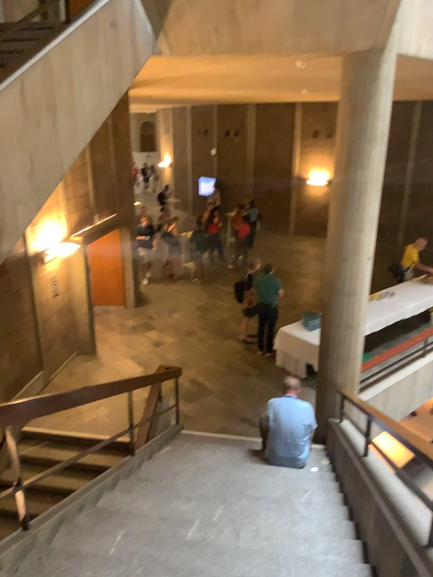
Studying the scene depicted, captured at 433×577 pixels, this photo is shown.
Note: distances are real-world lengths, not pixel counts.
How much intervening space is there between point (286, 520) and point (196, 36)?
4453mm

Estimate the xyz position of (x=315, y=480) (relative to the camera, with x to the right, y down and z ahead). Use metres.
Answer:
(0.88, 1.74, 4.22)

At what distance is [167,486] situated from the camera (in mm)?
3805

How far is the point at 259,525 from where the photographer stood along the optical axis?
10.4 ft

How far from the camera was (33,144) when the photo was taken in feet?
9.23

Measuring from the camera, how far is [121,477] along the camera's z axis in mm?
3896

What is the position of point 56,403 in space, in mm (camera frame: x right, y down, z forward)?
(-906, 691, 2727)

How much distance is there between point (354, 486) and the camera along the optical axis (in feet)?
11.8

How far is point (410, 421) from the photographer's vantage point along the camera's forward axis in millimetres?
2654

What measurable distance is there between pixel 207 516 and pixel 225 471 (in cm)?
108

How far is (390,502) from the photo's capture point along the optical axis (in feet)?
9.20

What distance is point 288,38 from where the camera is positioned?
4637mm

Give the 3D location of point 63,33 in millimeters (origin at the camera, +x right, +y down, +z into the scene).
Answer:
(-981, -1600, 3084)

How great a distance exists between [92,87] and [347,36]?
2.46 meters

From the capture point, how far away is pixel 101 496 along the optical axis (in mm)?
3434

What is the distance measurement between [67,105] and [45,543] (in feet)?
8.84

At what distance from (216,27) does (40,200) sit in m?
2.85
